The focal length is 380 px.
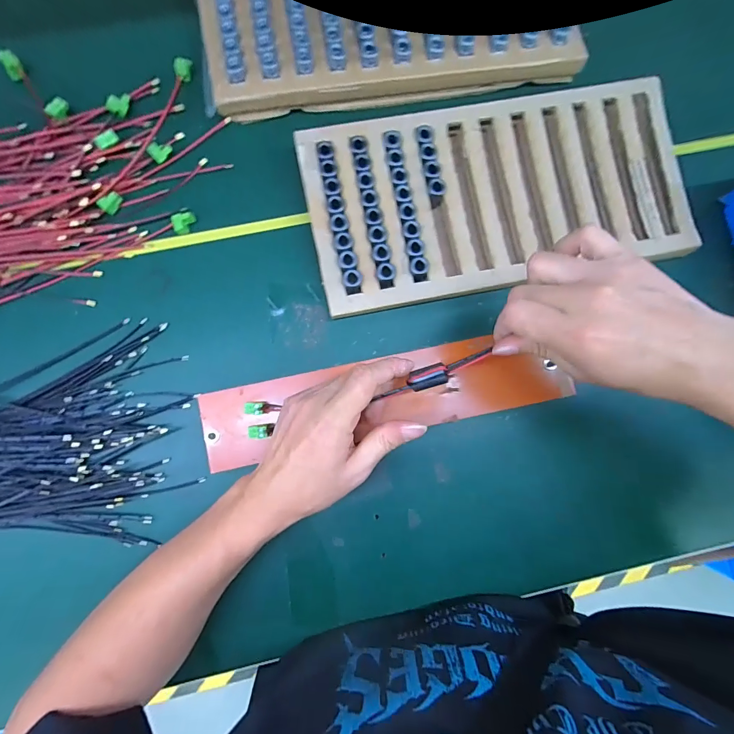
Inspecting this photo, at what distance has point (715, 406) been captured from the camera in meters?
0.228

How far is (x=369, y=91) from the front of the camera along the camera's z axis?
14.56 inches

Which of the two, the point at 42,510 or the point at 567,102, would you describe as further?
the point at 567,102

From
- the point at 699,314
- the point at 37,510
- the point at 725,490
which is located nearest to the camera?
the point at 699,314

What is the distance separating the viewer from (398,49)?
35.9cm

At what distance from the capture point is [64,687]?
257 millimetres

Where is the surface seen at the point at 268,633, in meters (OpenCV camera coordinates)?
(-0.089, 0.240, 0.341)

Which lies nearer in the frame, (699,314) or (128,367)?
(699,314)

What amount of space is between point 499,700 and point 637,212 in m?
0.424

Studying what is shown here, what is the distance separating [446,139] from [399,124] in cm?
4.6

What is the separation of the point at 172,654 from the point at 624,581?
1190 millimetres

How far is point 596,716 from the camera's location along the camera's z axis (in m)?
0.210

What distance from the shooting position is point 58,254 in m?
0.355

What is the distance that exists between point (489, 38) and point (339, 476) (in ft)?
1.408

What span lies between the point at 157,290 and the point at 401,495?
303 millimetres

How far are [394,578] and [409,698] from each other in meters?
0.124

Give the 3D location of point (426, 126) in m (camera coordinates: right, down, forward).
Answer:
(0.056, -0.225, 0.354)

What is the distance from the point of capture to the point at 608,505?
38.4 cm

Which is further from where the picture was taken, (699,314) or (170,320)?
(170,320)

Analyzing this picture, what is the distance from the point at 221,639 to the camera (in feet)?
1.090

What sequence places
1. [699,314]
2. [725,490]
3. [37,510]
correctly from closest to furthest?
[699,314] < [37,510] < [725,490]

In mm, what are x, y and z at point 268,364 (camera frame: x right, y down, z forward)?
(-95, -3, 365)

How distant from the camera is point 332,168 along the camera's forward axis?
1.146 feet
